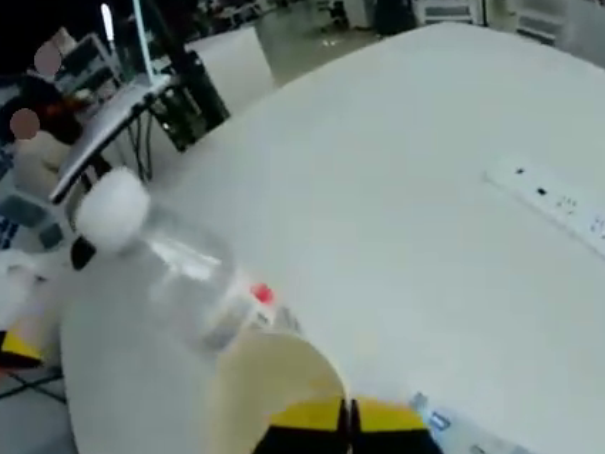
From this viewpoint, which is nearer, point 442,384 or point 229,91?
point 442,384

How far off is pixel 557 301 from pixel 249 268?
274 millimetres

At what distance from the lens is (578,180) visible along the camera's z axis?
8.40 inches

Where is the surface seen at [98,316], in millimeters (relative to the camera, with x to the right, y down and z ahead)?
(-293, 111, 335)

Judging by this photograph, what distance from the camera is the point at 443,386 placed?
0.16m

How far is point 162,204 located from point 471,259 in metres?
0.42

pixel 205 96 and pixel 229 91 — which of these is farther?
pixel 229 91

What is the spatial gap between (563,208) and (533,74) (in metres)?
0.36

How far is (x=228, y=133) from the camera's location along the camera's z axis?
0.50m

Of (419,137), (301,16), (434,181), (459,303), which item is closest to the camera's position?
(459,303)

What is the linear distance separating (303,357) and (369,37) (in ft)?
12.28

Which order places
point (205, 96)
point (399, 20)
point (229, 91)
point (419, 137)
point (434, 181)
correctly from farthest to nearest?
1. point (399, 20)
2. point (229, 91)
3. point (205, 96)
4. point (419, 137)
5. point (434, 181)

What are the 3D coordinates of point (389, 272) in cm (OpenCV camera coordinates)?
(6.9, 3.6, 22.9)

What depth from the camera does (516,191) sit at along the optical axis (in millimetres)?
234

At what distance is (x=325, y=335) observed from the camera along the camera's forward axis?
0.21m

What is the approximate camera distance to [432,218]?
24.9 centimetres

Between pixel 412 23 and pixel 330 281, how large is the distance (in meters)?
3.53

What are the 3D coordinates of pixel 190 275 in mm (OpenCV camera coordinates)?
(-50, 20, 125)

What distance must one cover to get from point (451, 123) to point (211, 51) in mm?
1679

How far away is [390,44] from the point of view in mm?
591

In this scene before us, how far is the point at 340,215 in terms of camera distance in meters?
0.29

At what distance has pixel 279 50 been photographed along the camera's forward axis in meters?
3.63

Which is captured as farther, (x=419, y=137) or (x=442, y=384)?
(x=419, y=137)
